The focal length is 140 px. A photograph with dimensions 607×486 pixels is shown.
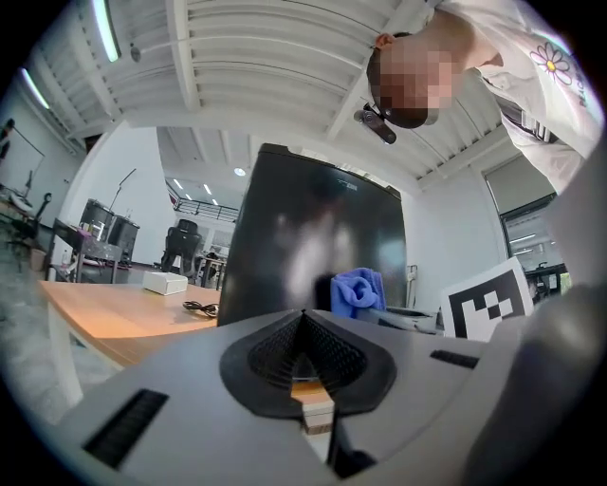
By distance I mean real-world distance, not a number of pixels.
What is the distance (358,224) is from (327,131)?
192.9 cm

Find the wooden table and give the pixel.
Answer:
[115,318]

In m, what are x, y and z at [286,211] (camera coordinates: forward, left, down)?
(0.265, 0.030, -0.054)

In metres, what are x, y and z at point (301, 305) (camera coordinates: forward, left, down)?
(0.235, 0.003, 0.113)

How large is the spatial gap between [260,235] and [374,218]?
0.256 m

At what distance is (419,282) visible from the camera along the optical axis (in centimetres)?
201.5

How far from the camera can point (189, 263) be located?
1.709m

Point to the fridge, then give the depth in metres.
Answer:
(313, 248), 0.263 metres

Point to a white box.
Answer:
[166, 282]

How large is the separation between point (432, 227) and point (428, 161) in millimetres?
1111

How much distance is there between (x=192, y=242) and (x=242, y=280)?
82.37 inches

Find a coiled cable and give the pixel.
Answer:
(201, 308)

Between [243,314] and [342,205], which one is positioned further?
[342,205]

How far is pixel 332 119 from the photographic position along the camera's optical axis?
1.507 meters

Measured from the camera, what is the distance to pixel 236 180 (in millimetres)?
5560

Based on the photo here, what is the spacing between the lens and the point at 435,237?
1.855m

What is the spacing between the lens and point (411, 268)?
2.206 metres

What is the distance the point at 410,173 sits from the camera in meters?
2.121

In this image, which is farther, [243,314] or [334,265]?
[334,265]

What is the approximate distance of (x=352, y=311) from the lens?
18.7cm

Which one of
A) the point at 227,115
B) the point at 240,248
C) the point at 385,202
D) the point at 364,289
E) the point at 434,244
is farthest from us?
the point at 434,244
